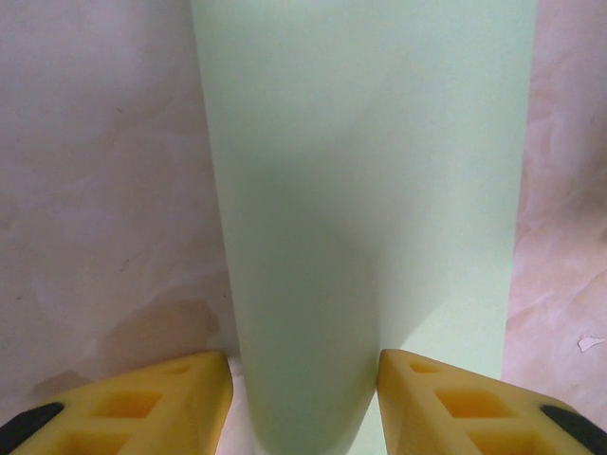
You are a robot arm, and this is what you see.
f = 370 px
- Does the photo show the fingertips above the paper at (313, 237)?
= no
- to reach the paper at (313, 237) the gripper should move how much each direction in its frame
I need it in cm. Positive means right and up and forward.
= 0.3, 3.2, 0.8
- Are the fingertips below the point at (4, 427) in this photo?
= no
